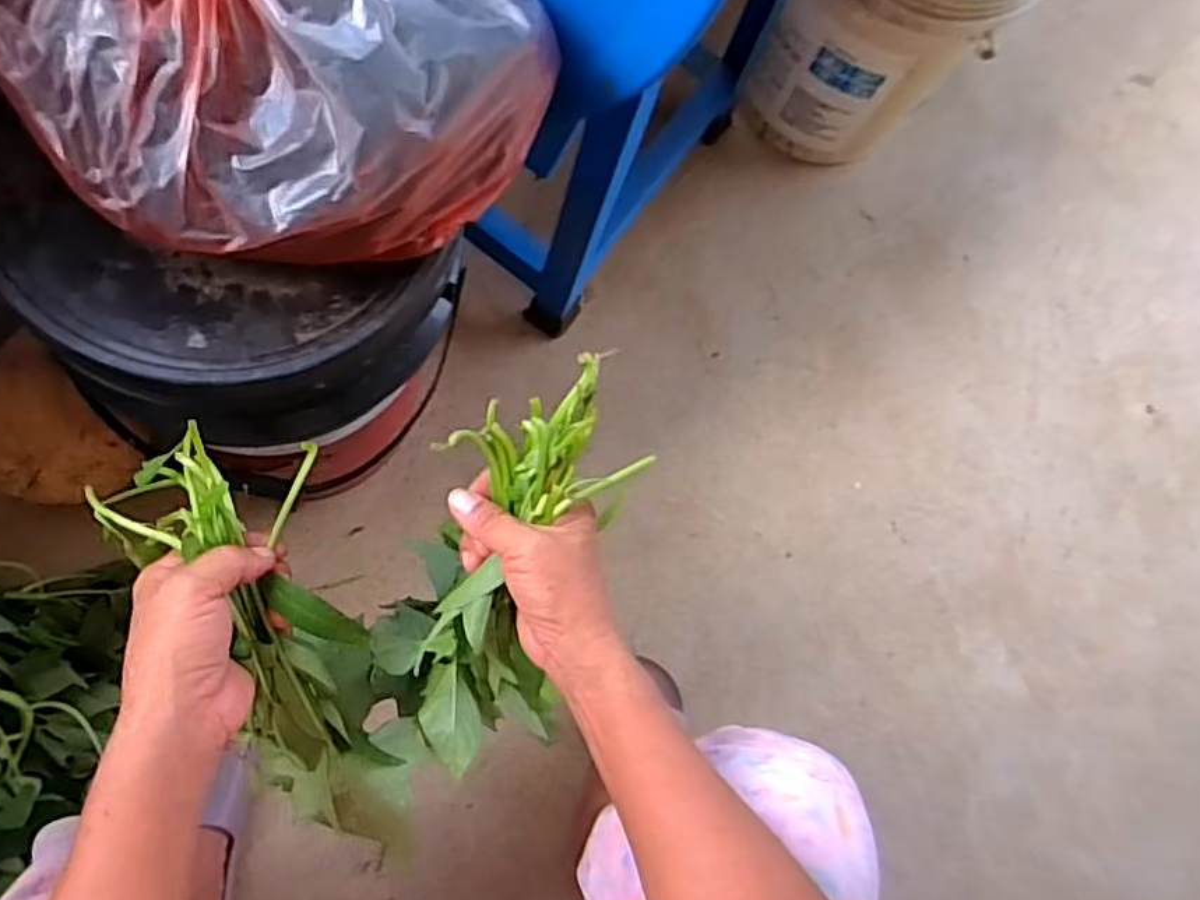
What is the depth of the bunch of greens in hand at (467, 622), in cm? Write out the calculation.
Edges: (584, 353), (429, 761)
Real span: about 23.9 cm
Span in pixels = sqrt((584 - 429)^2 + (761 - 353)^2) = 436 px
Focal length: about 790 px
Depth = focal length * real span / span in pixels = 790 * 23.9 / 436 = 43.3 cm
